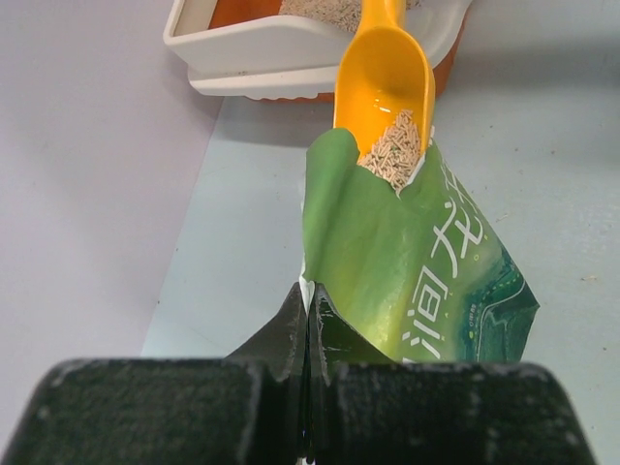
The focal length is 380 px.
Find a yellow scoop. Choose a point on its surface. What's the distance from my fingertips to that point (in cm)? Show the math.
Where the fingertips would meet: at (308, 280), depth ≈ 14.9 cm
Yellow scoop: at (386, 77), depth ≈ 22.7 cm
Ahead = object depth - fingertip depth = 22.7 - 14.9 = 7.8 cm
Right of the fingertips ≈ 4.6 cm
Down from the fingertips ≈ -11.3 cm
Total distance = √(ahead² + right² + down²) = √(7.8² + 4.6² + (-11.3)²) = 14.5 cm
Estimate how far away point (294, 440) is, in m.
0.06
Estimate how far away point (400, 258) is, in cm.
17.9
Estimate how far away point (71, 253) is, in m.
0.52
